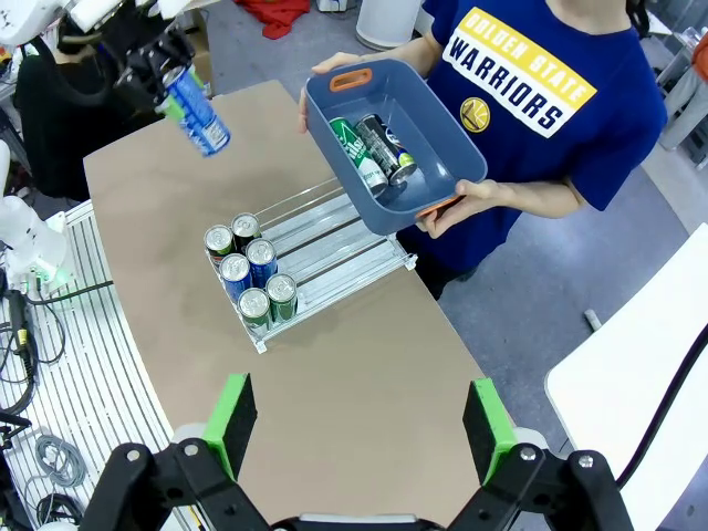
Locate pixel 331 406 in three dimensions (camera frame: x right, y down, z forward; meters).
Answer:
(-0.040, 0.248, 0.724)

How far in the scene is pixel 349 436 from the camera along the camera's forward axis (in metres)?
0.705

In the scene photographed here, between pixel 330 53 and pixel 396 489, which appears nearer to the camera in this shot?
pixel 396 489

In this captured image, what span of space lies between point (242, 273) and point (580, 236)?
213.3cm

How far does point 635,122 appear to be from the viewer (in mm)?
474

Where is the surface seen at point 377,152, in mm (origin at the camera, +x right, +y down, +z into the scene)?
(39, -189, 592)

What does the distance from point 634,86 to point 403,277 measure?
0.589 m

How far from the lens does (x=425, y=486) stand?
68.1 centimetres

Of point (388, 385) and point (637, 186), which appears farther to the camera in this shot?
point (637, 186)

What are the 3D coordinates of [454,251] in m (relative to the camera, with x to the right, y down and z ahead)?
(0.234, -0.054, 0.896)

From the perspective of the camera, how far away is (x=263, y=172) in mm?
912

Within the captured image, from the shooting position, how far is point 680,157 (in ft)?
8.879

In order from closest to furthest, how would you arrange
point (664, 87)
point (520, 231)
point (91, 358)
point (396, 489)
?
point (396, 489) < point (91, 358) < point (520, 231) < point (664, 87)

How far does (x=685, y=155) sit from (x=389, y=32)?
3.039 metres

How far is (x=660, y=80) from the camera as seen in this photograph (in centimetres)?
284.8

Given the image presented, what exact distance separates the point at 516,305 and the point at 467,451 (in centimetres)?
131.7

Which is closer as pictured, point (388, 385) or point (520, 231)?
point (388, 385)

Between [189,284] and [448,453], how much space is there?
2.045 ft

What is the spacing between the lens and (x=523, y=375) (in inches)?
68.28

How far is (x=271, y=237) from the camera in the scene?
0.840 m

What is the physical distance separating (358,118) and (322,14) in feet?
8.364

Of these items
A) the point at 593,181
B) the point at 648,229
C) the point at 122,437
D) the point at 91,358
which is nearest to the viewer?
the point at 593,181

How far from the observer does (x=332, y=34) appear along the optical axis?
8.063 ft
